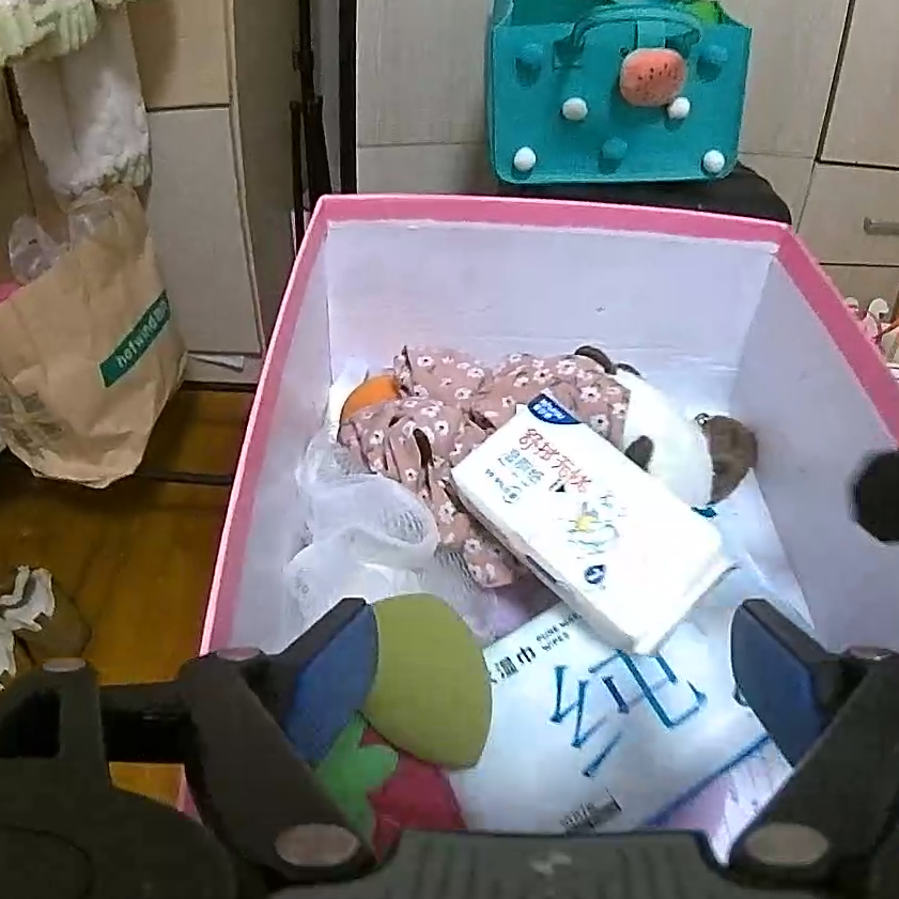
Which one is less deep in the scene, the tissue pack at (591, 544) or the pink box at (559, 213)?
the tissue pack

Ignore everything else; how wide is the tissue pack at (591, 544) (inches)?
about 1.7 inches

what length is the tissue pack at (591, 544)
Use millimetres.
about 81 millimetres

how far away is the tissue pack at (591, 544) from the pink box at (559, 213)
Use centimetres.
about 15.6 centimetres

